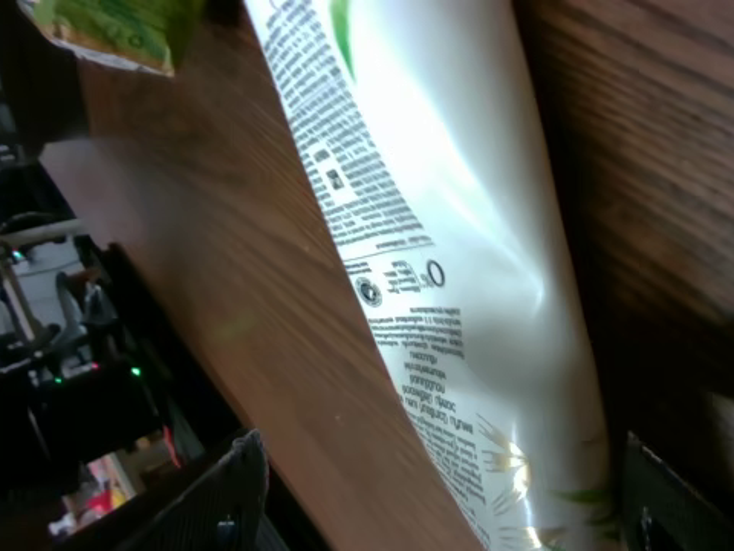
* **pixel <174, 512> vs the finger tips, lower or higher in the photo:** lower
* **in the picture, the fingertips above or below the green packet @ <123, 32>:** below
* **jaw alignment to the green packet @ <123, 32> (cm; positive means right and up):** -10.1, +7.6
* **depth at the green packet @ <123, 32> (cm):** 15.6
